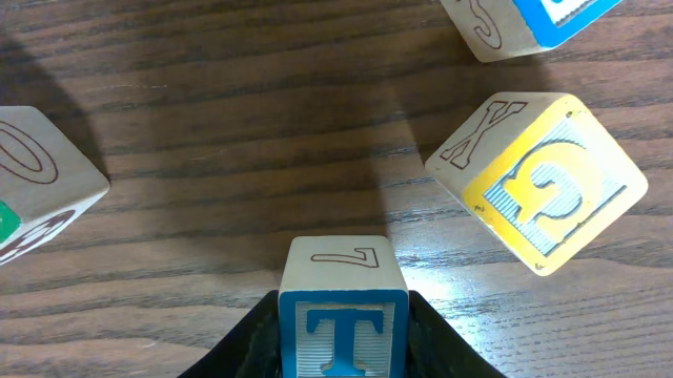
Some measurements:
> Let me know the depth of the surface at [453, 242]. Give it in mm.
107 millimetres or so.
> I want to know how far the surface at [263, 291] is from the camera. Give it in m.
Maybe 0.111 metres.
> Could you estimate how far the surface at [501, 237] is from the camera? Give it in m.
0.074 metres.
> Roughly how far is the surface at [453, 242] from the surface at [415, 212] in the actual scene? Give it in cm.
I get 1.6 centimetres.
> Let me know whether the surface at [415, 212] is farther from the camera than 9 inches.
No.
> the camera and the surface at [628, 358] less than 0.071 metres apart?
No.
